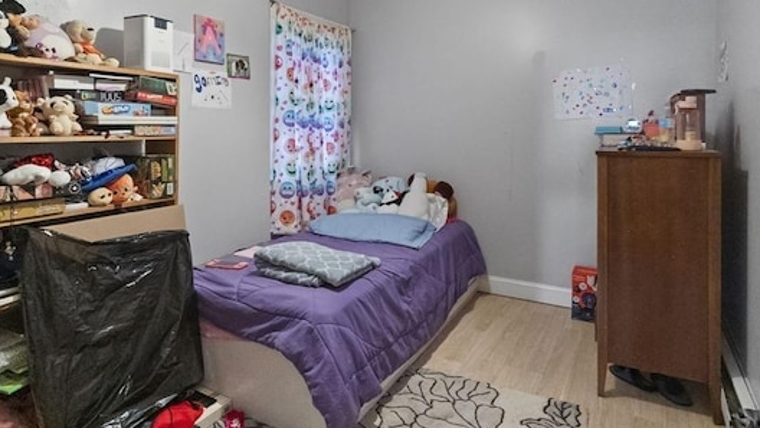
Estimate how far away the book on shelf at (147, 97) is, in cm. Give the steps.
Edge pixels: (125, 94), (177, 103)
True size ≈ 24.4 cm
Size in pixels = √((177 - 125)² + (103 - 94)²) = 53 px
Focal length ≈ 470 px
Depth = focal length · true size / size in pixels = 470 · 24.4 / 53 = 216.4 cm
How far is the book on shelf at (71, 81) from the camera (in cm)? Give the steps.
Edge pixels: (40, 80), (95, 86)
True size ≈ 22.7 cm
Size in pixels = √((95 - 40)² + (86 - 80)²) = 55 px
Depth = focal length · true size / size in pixels = 470 · 22.7 / 55 = 194.0 cm
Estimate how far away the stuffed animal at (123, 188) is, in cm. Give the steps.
Edge pixels: (124, 174), (138, 201)
True size ≈ 13.5 cm
Size in pixels = √((138 - 124)² + (201 - 174)²) = 30 px
Depth = focal length · true size / size in pixels = 470 · 13.5 / 30 = 211.5 cm
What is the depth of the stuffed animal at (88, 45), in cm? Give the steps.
Edge pixels: (60, 25), (118, 66)
True size ≈ 30.5 cm
Size in pixels = √((118 - 60)² + (66 - 25)²) = 71 px
Depth = focal length · true size / size in pixels = 470 · 30.5 / 71 = 201.9 cm
